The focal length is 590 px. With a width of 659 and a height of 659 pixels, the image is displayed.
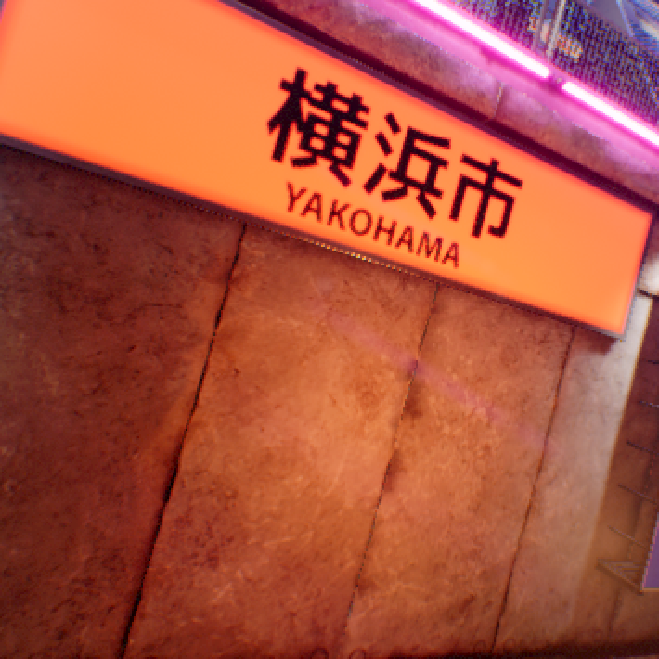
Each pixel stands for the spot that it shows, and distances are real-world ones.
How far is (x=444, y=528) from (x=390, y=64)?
476 cm

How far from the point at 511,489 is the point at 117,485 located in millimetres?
4091

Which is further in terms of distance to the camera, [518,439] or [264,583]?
[518,439]

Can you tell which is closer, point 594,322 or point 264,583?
point 264,583

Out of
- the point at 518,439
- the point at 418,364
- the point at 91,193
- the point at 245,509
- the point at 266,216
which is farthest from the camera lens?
the point at 518,439

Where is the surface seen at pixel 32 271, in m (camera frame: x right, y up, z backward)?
(-2.11, 0.44, -4.73)

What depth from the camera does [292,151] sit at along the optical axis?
5.09 meters

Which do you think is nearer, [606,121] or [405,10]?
[405,10]

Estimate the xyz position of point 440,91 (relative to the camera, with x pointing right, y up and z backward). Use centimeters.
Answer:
(108, 228, -544)

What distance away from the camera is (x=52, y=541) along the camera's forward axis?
200 inches

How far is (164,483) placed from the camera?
5318mm

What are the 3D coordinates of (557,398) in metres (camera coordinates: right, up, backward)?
(2.74, -0.81, -6.79)

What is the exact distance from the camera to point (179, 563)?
5.46 meters

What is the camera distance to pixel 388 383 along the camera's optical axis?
5939mm

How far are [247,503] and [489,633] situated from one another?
3.48 metres

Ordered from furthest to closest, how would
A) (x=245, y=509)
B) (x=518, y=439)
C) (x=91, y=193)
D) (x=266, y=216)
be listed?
(x=518, y=439) → (x=245, y=509) → (x=266, y=216) → (x=91, y=193)

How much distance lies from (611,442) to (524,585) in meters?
2.06

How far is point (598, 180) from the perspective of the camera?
6501 millimetres

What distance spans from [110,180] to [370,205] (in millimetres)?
2117

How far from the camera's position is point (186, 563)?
5483 mm

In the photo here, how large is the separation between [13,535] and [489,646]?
16.7ft

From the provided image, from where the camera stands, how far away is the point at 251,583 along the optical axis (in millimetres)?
5727

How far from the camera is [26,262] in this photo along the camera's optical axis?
4.71 metres
